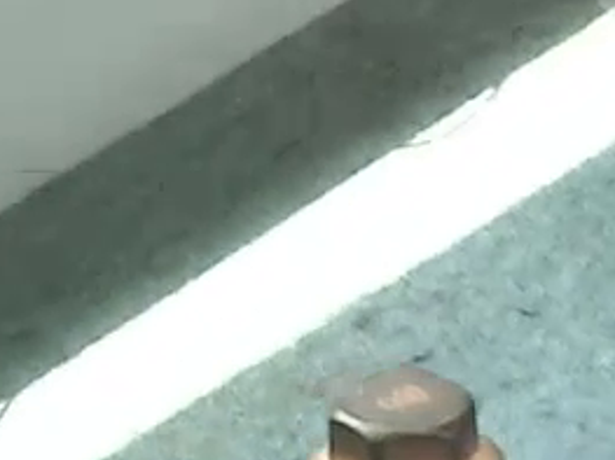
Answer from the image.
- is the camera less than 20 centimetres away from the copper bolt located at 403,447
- Yep.
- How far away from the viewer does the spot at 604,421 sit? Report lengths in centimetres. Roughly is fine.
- 34 centimetres.
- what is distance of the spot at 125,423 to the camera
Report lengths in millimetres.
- 416 millimetres.
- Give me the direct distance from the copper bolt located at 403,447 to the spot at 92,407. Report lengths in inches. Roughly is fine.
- 13 inches.
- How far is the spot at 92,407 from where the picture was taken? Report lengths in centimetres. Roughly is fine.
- 43 centimetres.
